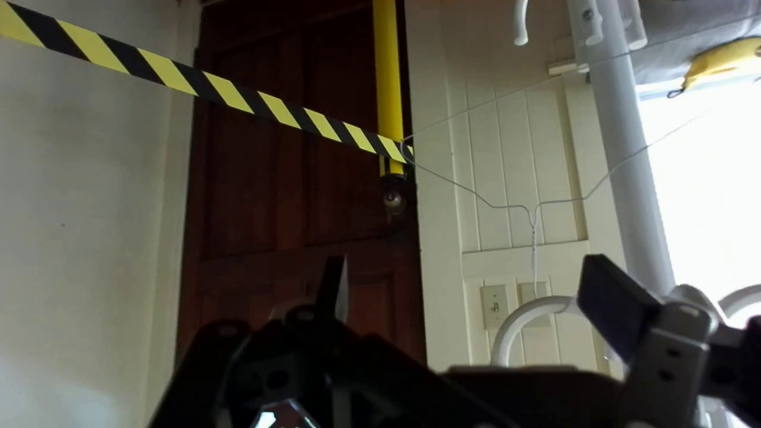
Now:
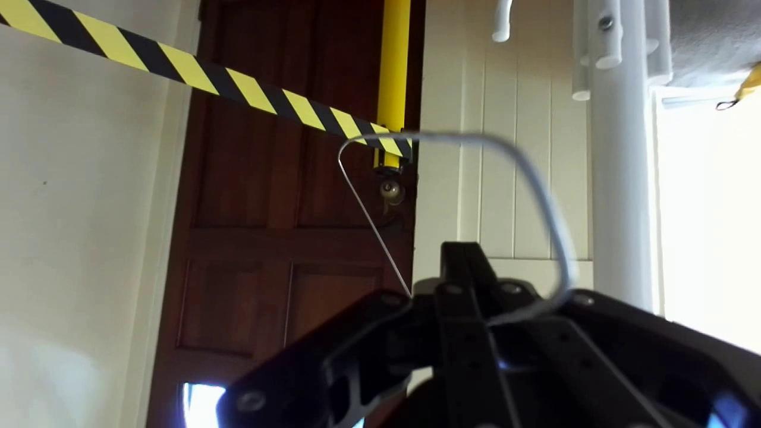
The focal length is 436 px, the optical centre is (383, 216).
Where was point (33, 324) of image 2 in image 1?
[56, 363]
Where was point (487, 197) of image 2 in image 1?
[481, 198]
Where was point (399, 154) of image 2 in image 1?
[403, 161]
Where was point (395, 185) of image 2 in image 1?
[397, 195]
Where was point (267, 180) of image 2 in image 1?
[272, 206]
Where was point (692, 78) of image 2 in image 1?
[645, 75]
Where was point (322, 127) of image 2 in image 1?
[338, 140]
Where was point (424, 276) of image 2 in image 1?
[432, 275]
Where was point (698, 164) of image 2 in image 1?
[661, 148]
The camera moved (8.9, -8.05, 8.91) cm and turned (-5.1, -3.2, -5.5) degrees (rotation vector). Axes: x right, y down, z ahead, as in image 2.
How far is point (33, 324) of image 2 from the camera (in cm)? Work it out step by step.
In image 1: (56, 363)
Lens distortion: small
With the camera's turn undone = (56, 363) rotated by (5.1, 3.2, 5.5) degrees = (89, 288)
Parallax in x = 89 - 33 = 56 px
Pixels from centre = 89 - 383 = -294 px
Depth = (focal length * move right - pixels from centre * move ahead) / parallax = (436 * 8.9 - (-294) * 8.91) / 56 = (3880.4 - (-2619.54)) / 56 = 6499.94 / 56 = 116.1 cm
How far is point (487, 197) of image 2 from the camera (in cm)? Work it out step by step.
In image 1: (481, 198)
Lens distortion: small
With the camera's turn undone = (481, 198) rotated by (5.1, 3.2, 5.5) degrees = (511, 169)
Parallax in y = 169 - 197 = -28 px
Pixels from centre = 169 - 216 = -47 px
Depth = (focal length * move down - pixels from centre * move ahead) / parallax = (436 * (-8.05) - (-47) * 8.91) / (-28) = (-3509.8 - (-418.77)) / (-28) = -3091.03 / (-28) = 110.4 cm
